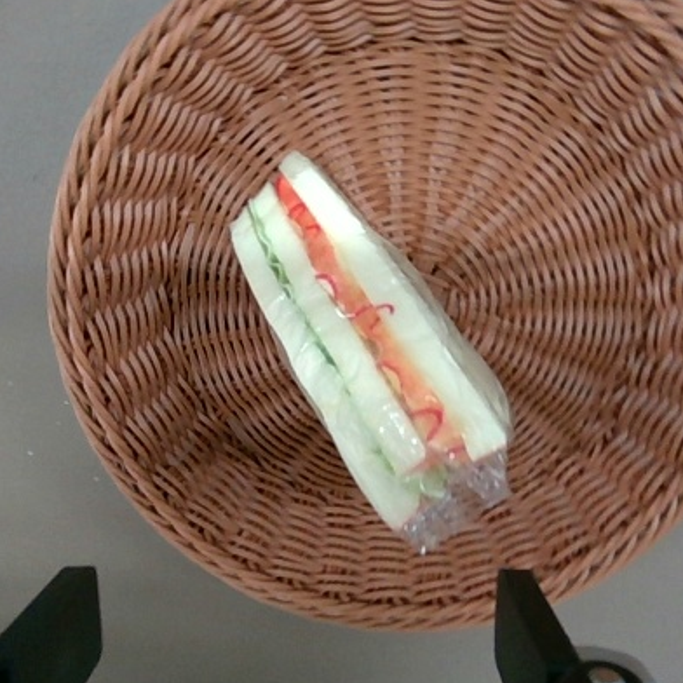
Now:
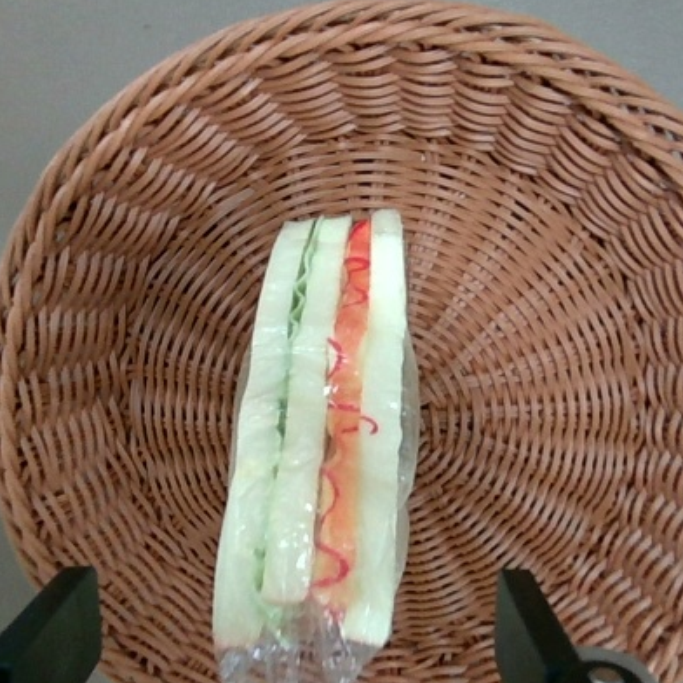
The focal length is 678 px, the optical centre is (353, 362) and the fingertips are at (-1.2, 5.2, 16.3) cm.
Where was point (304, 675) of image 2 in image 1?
[463, 506]
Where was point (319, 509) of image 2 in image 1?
[395, 391]
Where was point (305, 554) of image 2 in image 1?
[404, 425]
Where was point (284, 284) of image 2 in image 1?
[260, 268]
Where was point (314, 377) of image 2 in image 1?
[324, 308]
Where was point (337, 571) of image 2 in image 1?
[435, 420]
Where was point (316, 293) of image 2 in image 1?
[285, 254]
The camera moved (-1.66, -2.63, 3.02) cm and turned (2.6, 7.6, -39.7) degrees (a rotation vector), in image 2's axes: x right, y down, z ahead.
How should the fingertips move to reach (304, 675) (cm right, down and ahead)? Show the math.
Match in image 1: (463, 506)
Lens distortion: small
With the camera's turn undone = (463, 506) rotated by (-2.6, -7.6, 39.7) degrees = (252, 543)
Parallax in y = 543 - 675 = -132 px
Pixels from centre = 543 - 362 = 181 px
Depth = (focal length * move down - pixels from centre * move ahead) / parallax = (678 * (-2.63) - 181 * 3.02) / (-132) = (-1783.14 - 546.62) / (-132) = -2329.76 / (-132) = 17.6 cm
Right of the camera = (x - centre x) * depth / focal length = (304 - 353) * 17.6 / 678 = -1.3 cm
Down from the camera = (y - centre y) * depth / focal length = (675 - 362) * 17.6 / 678 = 8.1 cm
From the fingertips = (right, down, depth) - fingertips = (-1.3, 8.1, 17.6) - (-1.2, 5.2, 16.3) = (-0.1, 2.9, 1.3) cm
Would the fingertips close on that exact spot? no
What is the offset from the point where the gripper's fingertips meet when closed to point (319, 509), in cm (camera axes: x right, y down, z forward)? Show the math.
Match in image 1: (395, 391)
Lens distortion: small
With the camera's turn undone = (395, 391) rotated by (-2.6, -7.6, 39.7) degrees = (273, 410)
Parallax in y = 410 - 509 = -99 px
Pixels from centre = 410 - 362 = 48 px
Depth = (focal length * move down - pixels from centre * move ahead) / parallax = (678 * (-2.63) - 48 * 3.02) / (-99) = (-1783.14 - 144.96) / (-99) = -1928.1 / (-99) = 19.5 cm
Right of the camera = (x - centre x) * depth / focal length = (319 - 353) * 19.5 / 678 = -1.0 cm
Down from the camera = (y - centre y) * depth / focal length = (509 - 362) * 19.5 / 678 = 4.2 cm
From the fingertips = (right, down, depth) - fingertips = (-1.0, 4.2, 19.5) - (-1.2, 5.2, 16.3) = (0.2, -1.0, 3.2) cm
Would the fingertips close on that exact spot? no
